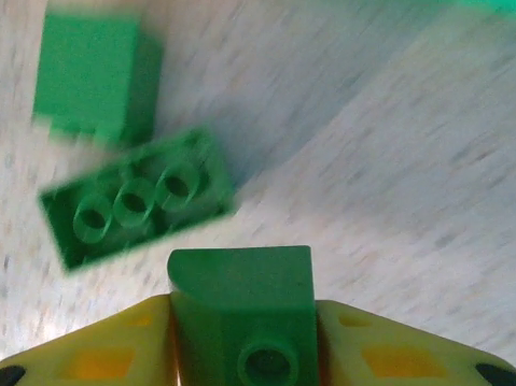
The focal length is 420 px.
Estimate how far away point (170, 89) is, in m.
0.163
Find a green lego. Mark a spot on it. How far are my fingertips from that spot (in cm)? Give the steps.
Where the fingertips would meet: at (247, 321), depth ≈ 9.3 cm
Green lego: at (242, 301), depth ≈ 7.3 cm
Forward = object depth - fingertip depth = 7.3 - 9.3 = -2.0 cm
Right of the fingertips ≈ -0.1 cm
Down from the fingertips ≈ -1.1 cm
Distance = sqrt(forward^2 + right^2 + down^2) = sqrt((-2.0)^2 + (-0.1)^2 + (-1.1)^2) = 2.3 cm
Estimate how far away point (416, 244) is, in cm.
15.5
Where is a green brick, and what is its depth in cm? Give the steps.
Pixel: (99, 63)
Edges: (91, 137), (105, 14)
Size in the image = sqrt((105 - 91)^2 + (137 - 14)^2) = 124 px
True size ≈ 4.0 cm
Distance from the camera = focal length * true size / size in the image = 420 * 4.0 / 124 = 13.5 cm
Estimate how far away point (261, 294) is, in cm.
7.5
